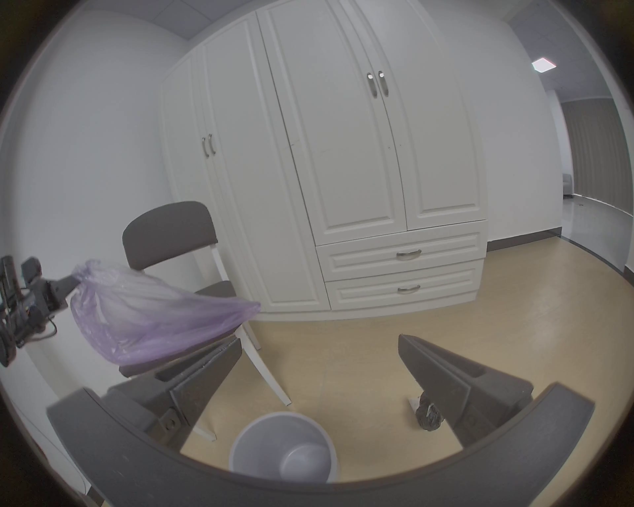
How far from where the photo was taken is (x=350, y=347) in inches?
28.41

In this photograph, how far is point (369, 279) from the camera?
2.525ft

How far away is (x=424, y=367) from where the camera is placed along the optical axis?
0.064 meters

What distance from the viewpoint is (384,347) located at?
0.665 meters

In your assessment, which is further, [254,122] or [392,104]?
[254,122]

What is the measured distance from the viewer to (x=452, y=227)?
0.604 m

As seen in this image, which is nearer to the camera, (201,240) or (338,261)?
(201,240)

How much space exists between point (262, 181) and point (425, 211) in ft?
2.284

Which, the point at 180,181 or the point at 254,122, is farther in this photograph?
the point at 180,181

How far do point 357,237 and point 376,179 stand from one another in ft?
0.806

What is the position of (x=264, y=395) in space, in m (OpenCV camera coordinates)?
(-0.211, 0.571, 0.551)

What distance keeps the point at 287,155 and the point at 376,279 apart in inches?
26.07

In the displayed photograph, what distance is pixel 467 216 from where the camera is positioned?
572 mm

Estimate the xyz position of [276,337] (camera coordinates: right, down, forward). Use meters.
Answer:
(-0.229, 0.464, 0.888)

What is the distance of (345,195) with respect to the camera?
2.155 feet

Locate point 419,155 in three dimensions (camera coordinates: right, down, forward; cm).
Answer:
(38.9, -37.5, 54.1)

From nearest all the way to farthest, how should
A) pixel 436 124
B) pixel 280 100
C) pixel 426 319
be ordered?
pixel 436 124 → pixel 280 100 → pixel 426 319

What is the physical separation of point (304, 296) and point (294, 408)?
52.1 centimetres

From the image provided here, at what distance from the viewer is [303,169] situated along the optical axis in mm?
647

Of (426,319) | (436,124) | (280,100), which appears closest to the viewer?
(436,124)

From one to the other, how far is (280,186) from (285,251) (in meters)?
0.295

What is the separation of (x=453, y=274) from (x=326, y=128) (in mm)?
839

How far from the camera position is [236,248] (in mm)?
854
